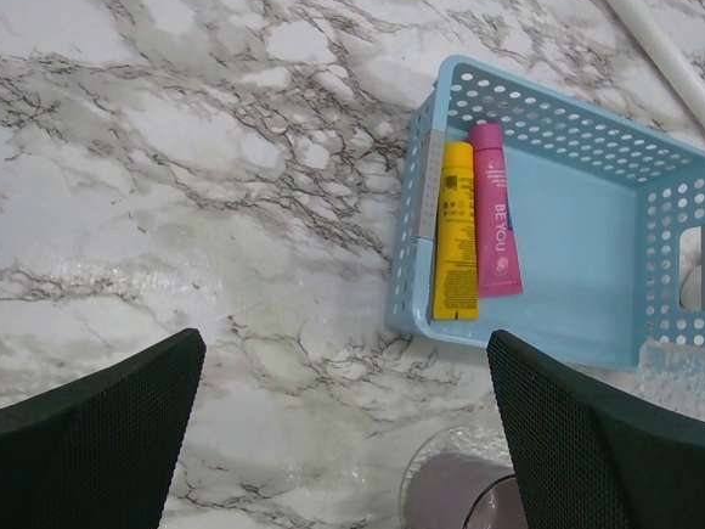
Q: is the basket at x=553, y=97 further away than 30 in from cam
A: No.
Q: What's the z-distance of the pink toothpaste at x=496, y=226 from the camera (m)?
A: 0.410 m.
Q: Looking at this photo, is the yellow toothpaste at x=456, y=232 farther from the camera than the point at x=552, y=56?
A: No.
